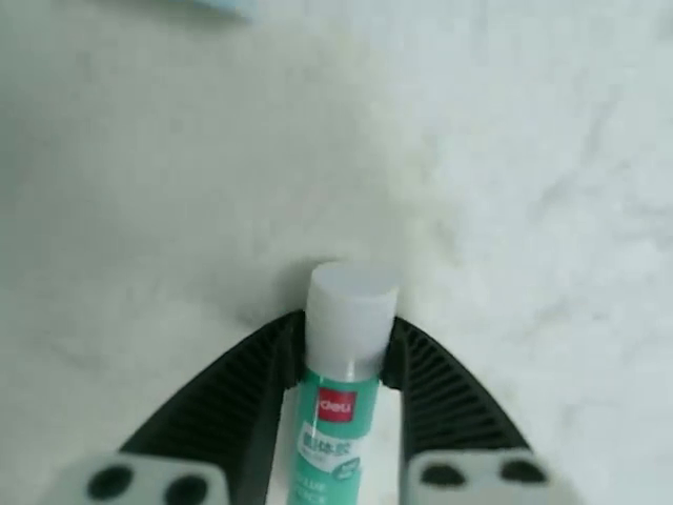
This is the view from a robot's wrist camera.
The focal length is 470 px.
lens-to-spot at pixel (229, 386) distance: 0.098m
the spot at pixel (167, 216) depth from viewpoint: 0.126m
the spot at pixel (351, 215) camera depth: 0.129m
